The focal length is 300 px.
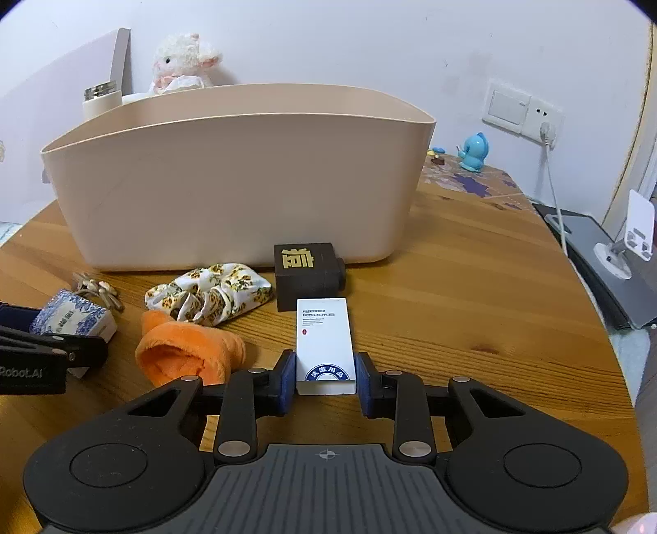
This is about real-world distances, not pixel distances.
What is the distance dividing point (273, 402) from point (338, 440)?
0.068 meters

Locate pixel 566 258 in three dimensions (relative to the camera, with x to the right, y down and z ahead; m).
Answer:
(0.296, -0.038, 0.295)

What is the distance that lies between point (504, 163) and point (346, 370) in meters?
0.588

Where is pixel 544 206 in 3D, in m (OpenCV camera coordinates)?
(0.446, -0.169, 0.498)

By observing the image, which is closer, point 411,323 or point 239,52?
point 411,323

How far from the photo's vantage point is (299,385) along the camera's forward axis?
143 mm

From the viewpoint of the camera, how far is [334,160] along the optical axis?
0.548 feet

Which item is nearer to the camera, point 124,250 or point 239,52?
point 124,250

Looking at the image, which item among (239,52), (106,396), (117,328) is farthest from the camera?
(239,52)

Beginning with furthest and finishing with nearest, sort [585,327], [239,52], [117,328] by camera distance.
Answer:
[239,52], [585,327], [117,328]

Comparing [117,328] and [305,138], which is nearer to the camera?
[305,138]

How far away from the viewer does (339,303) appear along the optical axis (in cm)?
19.0

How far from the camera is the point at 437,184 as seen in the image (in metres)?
0.394

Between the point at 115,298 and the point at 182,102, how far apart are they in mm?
238

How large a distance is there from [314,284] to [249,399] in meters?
0.118

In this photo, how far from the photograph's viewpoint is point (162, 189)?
0.533 feet

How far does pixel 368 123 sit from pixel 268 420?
16.9 cm

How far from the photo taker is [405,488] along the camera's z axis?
4.6 centimetres

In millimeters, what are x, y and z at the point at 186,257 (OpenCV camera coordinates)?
(-101, -23, 206)

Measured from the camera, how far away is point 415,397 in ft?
0.265

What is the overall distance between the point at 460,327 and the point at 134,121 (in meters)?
0.393

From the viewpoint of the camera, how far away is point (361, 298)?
21.8 centimetres

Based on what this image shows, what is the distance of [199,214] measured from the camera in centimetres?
18.0
